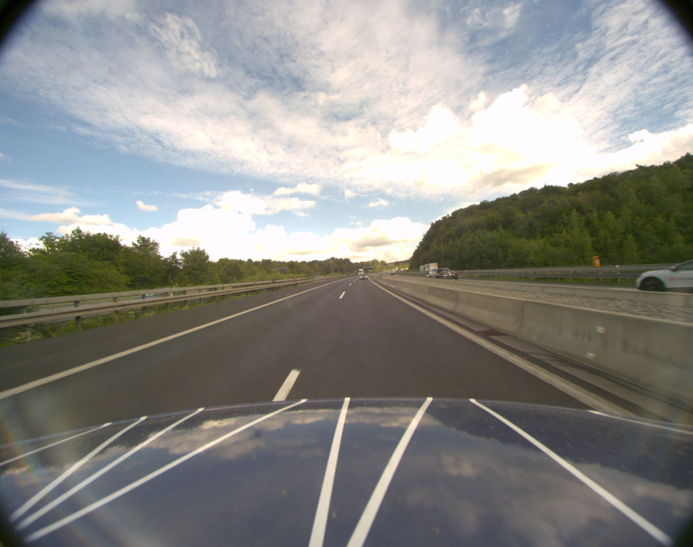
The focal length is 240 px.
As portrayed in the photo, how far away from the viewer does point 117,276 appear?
3039 cm

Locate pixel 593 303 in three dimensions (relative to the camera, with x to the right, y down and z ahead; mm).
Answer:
(6250, 696, 6188)

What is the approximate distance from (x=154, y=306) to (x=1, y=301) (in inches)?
176

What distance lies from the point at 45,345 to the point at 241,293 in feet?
48.1

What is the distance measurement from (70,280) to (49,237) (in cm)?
1266

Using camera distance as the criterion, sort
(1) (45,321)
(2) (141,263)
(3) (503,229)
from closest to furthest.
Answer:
(1) (45,321)
(2) (141,263)
(3) (503,229)

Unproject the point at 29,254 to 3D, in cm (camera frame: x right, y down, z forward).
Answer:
(-3527, -236, 2697)

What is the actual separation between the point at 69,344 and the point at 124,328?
1.98 metres

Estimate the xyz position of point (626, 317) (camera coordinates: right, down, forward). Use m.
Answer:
(5.25, 0.78, 4.58)

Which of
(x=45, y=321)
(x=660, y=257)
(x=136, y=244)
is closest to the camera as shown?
(x=45, y=321)

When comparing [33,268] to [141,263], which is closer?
[33,268]

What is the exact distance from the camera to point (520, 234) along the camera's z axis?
2987 inches

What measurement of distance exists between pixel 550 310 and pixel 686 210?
92.3 metres

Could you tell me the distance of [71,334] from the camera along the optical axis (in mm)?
7995

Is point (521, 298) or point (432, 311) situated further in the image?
point (432, 311)

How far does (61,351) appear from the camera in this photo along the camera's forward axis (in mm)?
5939

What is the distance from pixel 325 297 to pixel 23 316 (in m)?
12.5

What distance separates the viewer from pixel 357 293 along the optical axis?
67.6 feet

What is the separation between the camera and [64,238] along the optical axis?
3397 cm

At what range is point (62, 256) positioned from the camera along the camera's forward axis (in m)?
26.0

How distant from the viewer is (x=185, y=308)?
14.8 metres

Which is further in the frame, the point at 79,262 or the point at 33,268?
the point at 79,262

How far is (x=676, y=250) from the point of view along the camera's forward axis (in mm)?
50208
